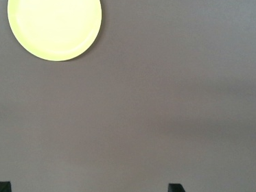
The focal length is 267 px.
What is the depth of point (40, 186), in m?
0.65
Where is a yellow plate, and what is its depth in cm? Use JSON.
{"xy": [55, 11], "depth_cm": 53.0}
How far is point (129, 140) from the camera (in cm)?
60.8
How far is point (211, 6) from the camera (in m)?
0.53
